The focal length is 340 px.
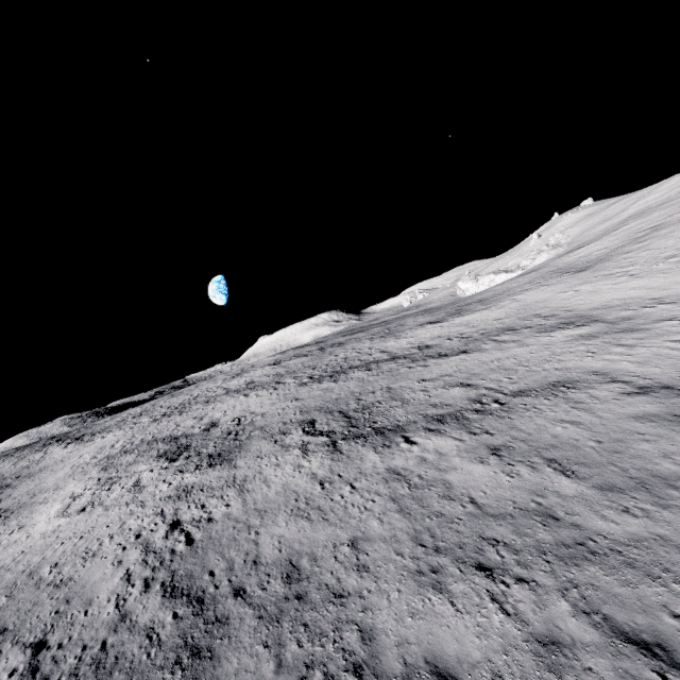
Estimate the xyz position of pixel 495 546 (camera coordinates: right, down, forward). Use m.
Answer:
(4.65, 6.18, 10.16)

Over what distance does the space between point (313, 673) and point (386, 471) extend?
8.30 metres

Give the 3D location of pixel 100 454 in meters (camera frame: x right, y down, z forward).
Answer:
(-28.36, 13.52, 40.25)

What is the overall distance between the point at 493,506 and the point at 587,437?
18.5ft

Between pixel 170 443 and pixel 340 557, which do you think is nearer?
pixel 340 557

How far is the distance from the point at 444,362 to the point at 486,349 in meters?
3.76

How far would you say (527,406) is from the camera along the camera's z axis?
58.4 ft

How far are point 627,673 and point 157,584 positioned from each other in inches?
547

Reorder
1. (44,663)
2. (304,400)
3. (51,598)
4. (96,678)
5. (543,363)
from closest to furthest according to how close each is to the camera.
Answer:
(96,678)
(44,663)
(51,598)
(543,363)
(304,400)

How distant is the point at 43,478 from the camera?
38.2 metres

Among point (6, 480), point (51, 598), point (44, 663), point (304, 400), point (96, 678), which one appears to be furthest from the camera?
point (6, 480)

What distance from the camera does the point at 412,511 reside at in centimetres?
1259

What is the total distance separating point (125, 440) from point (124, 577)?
34.8 m

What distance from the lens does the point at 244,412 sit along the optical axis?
34094 millimetres

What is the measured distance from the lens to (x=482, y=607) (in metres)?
8.54

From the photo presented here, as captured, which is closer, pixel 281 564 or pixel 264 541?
pixel 281 564

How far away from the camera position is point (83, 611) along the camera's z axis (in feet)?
40.4

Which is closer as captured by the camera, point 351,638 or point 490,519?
point 351,638

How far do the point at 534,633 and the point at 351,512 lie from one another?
23.1ft

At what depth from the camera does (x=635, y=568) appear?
8477 mm

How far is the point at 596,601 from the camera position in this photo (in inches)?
314

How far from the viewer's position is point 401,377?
1140 inches

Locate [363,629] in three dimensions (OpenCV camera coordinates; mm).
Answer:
(618, 7484, 8789)
